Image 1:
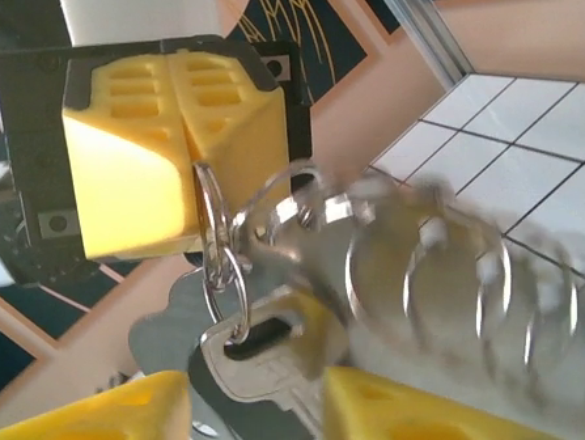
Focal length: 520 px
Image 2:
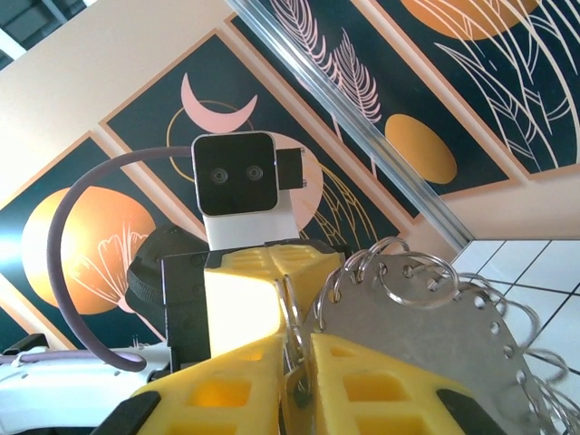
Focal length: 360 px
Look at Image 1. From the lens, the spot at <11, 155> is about 15.4 centimetres away.
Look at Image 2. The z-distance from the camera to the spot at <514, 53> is 42.3 centimetres.
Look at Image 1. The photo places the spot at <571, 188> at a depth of 49.3 centimetres.
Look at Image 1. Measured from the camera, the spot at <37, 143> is 15.5 centimetres away.
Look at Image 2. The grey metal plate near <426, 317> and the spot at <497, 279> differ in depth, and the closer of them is the grey metal plate near <426, 317>.
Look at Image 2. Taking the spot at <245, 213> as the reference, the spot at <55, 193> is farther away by 53.0 centimetres.
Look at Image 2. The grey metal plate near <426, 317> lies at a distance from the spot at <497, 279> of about 58.0 centimetres.
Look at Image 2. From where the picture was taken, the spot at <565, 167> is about 48.4 centimetres away.
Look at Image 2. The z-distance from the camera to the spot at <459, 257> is 75.0 centimetres.
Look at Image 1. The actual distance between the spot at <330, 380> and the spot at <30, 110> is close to 12.3 centimetres.
